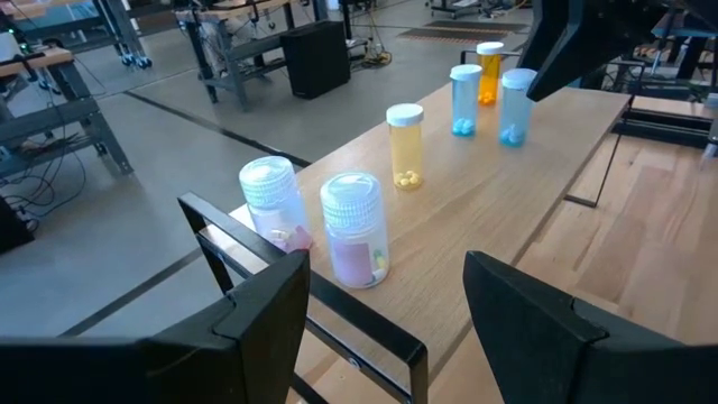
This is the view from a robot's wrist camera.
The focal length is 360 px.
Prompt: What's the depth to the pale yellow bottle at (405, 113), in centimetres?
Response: ~26.2 cm.

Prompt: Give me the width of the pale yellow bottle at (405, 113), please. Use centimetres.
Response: ~2.3 cm.

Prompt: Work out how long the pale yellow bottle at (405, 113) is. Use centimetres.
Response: ~6.5 cm.

